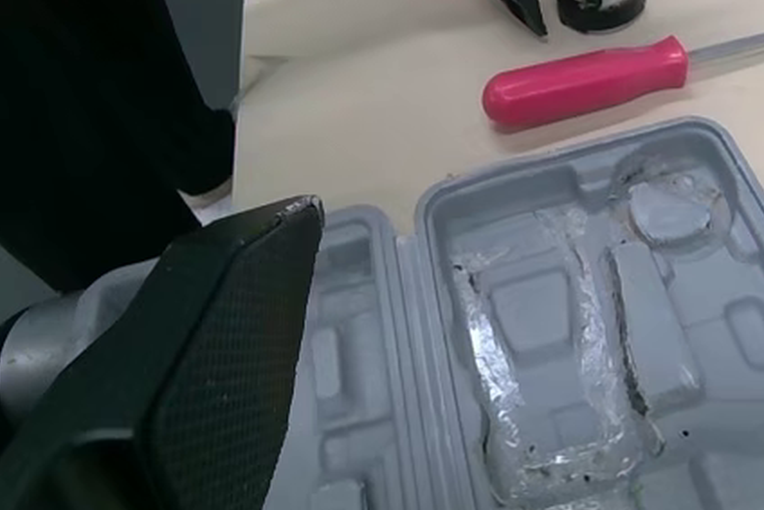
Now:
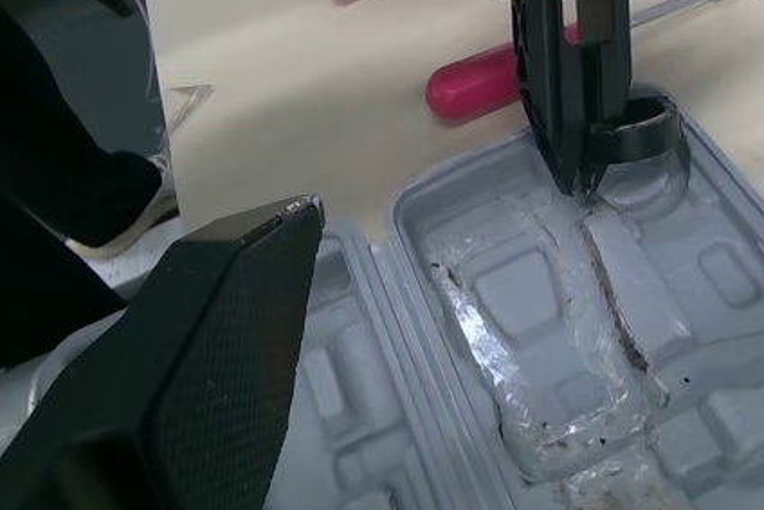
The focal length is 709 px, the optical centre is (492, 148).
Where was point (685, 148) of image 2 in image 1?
[734, 192]
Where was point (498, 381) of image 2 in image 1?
[495, 395]
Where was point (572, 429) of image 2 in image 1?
[558, 459]
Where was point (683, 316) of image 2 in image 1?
[695, 366]
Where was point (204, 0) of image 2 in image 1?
out of view
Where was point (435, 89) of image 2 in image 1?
[492, 92]
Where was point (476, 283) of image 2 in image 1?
[493, 293]
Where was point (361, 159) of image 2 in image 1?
[409, 151]
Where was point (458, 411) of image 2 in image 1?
[446, 418]
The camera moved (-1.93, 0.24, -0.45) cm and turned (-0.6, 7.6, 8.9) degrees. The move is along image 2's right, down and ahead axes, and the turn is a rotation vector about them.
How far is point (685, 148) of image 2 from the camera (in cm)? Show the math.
Match in image 1: (734, 192)
Lens distortion: small
Corrected for the turn = (734, 192) rotated by (0.6, -7.6, -8.9) degrees = (636, 154)
Disparity in x = 636 − 685 = -49 px
Pixels from centre = 636 − 492 = 144 px
Depth = (focal length × move right − pixels from centre × move ahead) ÷ disparity = (709 × (-1.93) − 144 × (-0.45)) ÷ (-49) = (-1368.37 − (-64.8)) ÷ (-49) = -1303.57 ÷ (-49) = 26.6 cm
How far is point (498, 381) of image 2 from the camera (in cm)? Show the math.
Match in image 1: (495, 395)
Lens distortion: small
Corrected for the turn = (495, 395) rotated by (0.6, -7.6, -8.9) degrees = (439, 392)
Disparity in x = 439 − 498 = -59 px
Pixels from centre = 439 − 492 = -53 px
Depth = (focal length × move right − pixels from centre × move ahead) ÷ disparity = (709 × (-1.93) − (-53) × (-0.45)) ÷ (-59) = (-1368.37 − 23.85) ÷ (-59) = -1392.22 ÷ (-59) = 23.6 cm
